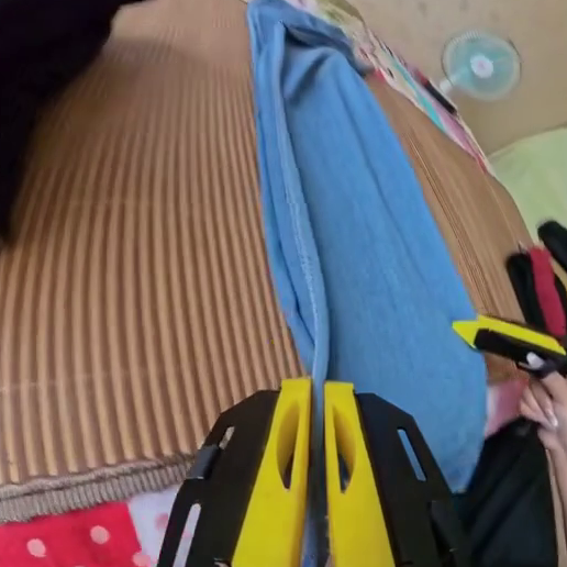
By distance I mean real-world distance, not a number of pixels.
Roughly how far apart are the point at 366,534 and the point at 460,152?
1.219 meters

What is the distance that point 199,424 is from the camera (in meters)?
0.154

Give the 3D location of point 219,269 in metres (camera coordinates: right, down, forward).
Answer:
(-0.043, -0.010, 0.214)

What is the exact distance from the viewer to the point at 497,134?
5.830 feet

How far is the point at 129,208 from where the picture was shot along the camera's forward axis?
201 millimetres

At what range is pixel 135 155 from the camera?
0.225 m

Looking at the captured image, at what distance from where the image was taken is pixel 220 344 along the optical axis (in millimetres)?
187

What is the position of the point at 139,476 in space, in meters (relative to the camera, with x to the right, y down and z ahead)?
(-0.075, 0.087, 0.123)

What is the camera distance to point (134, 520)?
0.373ft

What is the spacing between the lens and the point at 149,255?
192mm

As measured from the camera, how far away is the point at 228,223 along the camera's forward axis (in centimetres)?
23.9

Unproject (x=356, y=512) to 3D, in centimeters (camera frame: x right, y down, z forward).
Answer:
(1.7, 5.4, 5.9)

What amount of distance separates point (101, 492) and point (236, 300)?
0.140 metres

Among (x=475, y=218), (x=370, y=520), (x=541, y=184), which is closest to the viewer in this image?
(x=370, y=520)

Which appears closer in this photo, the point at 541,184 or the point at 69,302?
the point at 69,302

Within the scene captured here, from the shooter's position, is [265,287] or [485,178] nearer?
[265,287]

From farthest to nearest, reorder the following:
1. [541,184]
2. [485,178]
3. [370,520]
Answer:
[541,184] > [485,178] > [370,520]

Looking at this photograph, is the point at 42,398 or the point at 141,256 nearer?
the point at 42,398

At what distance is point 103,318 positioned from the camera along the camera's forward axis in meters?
0.158

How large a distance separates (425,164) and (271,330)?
2.011ft

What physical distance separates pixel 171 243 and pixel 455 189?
0.721 meters

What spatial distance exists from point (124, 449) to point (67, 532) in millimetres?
58

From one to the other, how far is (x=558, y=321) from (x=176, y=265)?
2.781ft
